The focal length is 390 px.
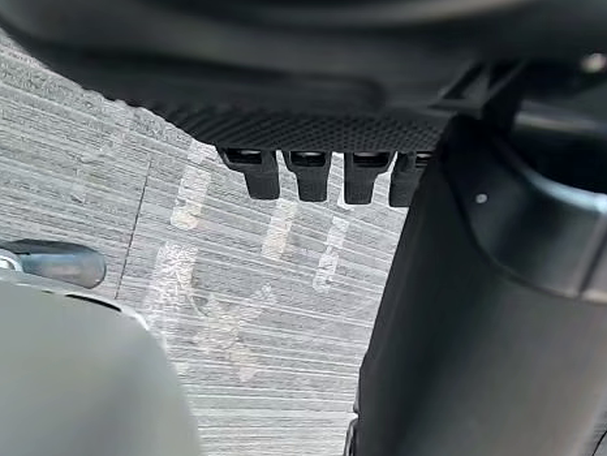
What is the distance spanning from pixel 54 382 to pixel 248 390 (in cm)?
59.1

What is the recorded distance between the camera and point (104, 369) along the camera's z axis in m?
0.178

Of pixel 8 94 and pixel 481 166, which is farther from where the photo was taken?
pixel 8 94

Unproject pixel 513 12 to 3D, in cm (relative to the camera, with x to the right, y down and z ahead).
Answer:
(2.1, -2.1, 3.8)

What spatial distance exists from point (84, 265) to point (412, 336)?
1.964 feet

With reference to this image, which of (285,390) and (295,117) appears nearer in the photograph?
(295,117)

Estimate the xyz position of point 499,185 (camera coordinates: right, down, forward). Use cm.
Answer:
(2.3, -0.5, 4.4)

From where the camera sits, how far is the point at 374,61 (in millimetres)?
45

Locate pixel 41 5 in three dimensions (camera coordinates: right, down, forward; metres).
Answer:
(-0.027, -0.023, 0.046)

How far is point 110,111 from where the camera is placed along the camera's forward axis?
57.1 centimetres

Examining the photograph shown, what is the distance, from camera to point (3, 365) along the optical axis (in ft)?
0.483

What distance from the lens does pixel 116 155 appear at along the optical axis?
0.578 m

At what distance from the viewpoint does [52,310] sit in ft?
0.646

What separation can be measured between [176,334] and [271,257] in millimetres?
198

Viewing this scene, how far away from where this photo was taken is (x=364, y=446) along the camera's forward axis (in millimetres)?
65

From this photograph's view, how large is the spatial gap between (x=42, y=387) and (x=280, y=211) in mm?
561

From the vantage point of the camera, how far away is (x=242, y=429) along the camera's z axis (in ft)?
2.289

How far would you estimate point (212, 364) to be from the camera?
0.664 m

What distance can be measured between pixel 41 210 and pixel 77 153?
0.287ft

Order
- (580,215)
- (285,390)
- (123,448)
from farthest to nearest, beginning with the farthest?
(285,390)
(123,448)
(580,215)

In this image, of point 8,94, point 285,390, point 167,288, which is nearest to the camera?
point 8,94

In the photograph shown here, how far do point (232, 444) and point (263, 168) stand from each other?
711 millimetres

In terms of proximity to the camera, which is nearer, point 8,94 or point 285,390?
point 8,94
